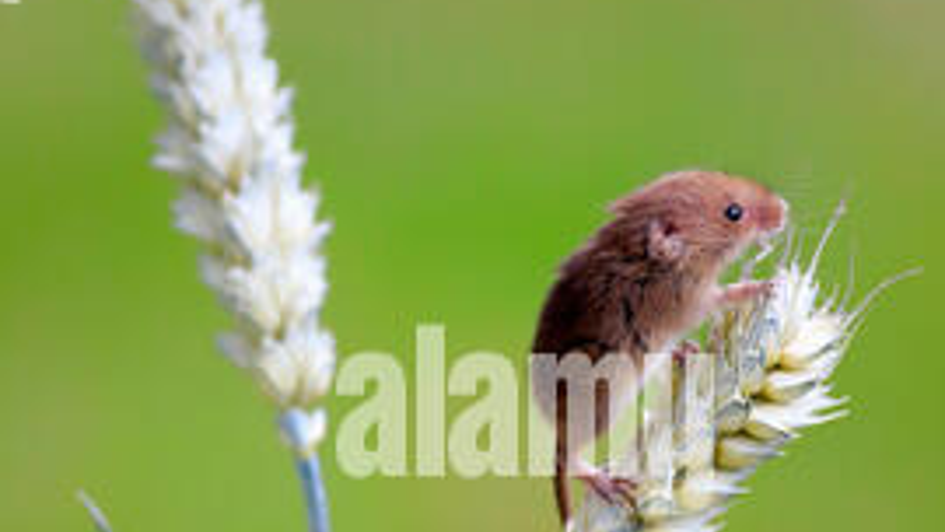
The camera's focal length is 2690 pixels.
The brown mouse seen at column 638, row 302 has a width of 20mm.
